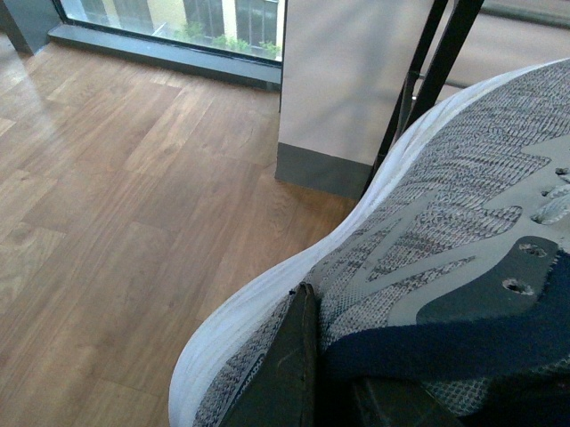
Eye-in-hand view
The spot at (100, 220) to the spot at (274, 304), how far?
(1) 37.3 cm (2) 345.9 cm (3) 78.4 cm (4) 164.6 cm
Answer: (3) 78.4 cm
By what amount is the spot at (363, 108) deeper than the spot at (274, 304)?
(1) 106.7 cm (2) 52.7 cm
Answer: (2) 52.7 cm
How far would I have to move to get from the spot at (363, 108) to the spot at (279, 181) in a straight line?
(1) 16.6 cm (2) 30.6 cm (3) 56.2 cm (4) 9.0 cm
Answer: (2) 30.6 cm
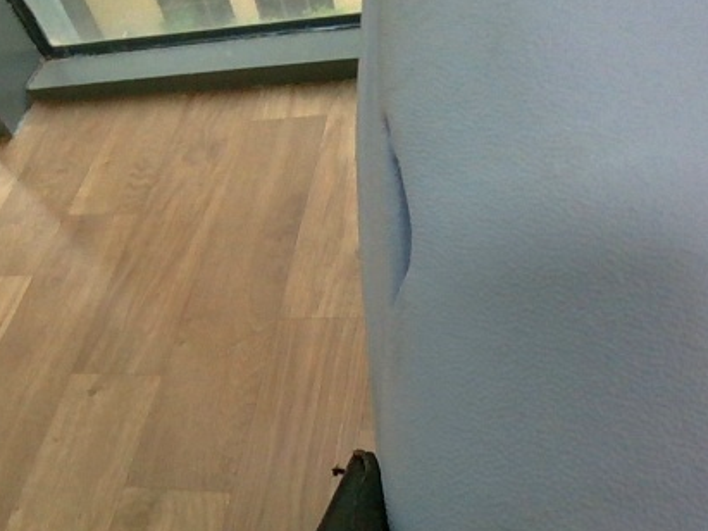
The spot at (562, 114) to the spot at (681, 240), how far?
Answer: 1.7 cm.
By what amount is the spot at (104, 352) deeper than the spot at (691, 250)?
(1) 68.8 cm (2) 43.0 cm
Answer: (1) 68.8 cm
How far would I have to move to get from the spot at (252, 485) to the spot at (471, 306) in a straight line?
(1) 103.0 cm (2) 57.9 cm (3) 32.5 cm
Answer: (2) 57.9 cm
